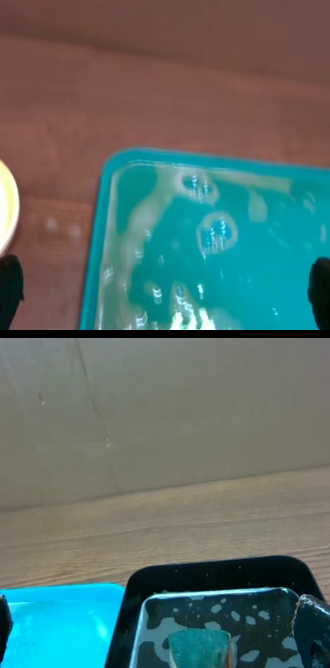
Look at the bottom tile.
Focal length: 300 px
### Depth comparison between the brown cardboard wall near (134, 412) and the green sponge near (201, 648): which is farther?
the brown cardboard wall

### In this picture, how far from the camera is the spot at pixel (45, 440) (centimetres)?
60.5 centimetres

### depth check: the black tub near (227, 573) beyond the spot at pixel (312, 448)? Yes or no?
no

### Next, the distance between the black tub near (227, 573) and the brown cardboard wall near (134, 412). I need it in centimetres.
36.8 centimetres

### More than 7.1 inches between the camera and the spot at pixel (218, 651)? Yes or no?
yes

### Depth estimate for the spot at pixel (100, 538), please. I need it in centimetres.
50.4 centimetres

